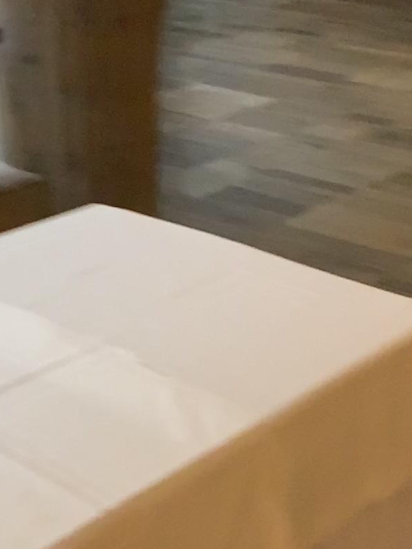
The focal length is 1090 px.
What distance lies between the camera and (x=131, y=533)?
138 centimetres

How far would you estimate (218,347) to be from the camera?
5.59 ft

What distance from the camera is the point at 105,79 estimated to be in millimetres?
3388

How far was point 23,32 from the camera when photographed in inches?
126

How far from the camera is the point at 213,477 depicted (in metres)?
1.50

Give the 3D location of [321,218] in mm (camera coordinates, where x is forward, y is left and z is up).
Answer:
(4374, -461, 221)

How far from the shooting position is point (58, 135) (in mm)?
3337

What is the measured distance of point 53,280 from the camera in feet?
6.36

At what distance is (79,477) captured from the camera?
1374 mm

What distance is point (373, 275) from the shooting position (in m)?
3.90
